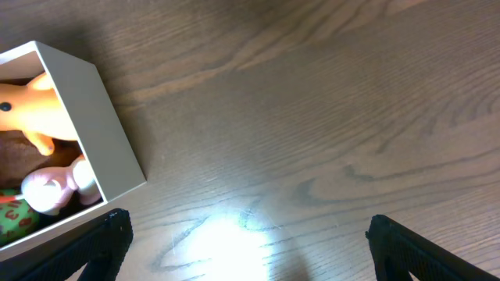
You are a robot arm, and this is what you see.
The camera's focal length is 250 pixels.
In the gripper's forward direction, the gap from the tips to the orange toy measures 20.5 cm.
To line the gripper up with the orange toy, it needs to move 25.1 cm to the left.
